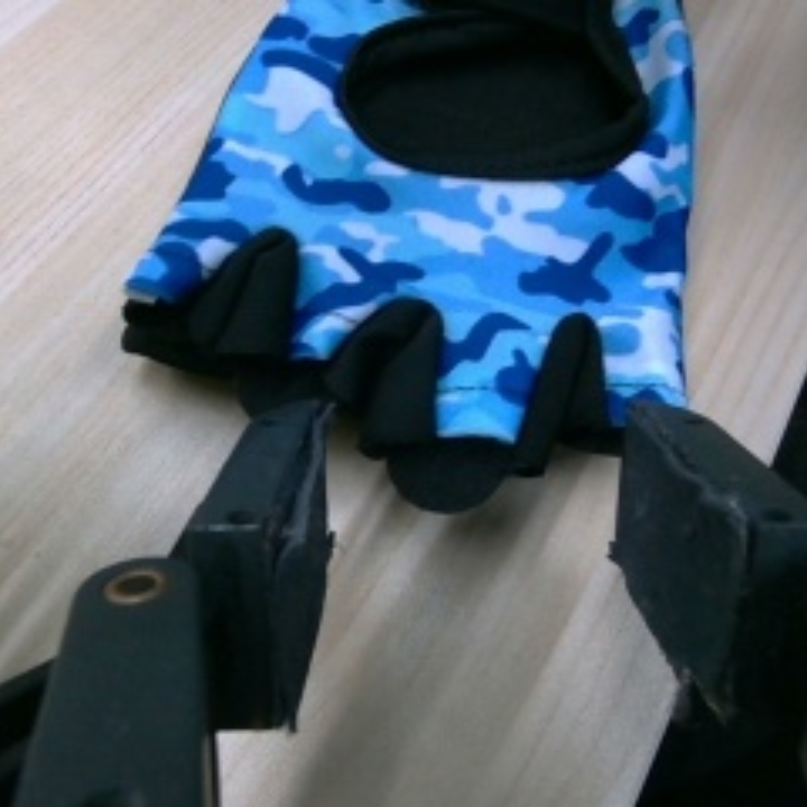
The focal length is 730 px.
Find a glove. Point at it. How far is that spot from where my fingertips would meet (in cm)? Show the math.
Where the fingertips would meet: at (479, 452), depth: about 11.4 cm
Glove: at (415, 260), depth: about 13.5 cm
Forward = object depth - fingertip depth = 13.5 - 11.4 = 2.1 cm
Right of the fingertips: about -1.0 cm
Down from the fingertips: about -3.4 cm
Distance = sqrt(forward^2 + right^2 + down^2) = sqrt(2.1^2 + (-1.0)^2 + (-3.4)^2) = 4.1 cm
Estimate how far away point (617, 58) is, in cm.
15.6
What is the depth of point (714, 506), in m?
0.070
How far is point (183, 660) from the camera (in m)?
0.058
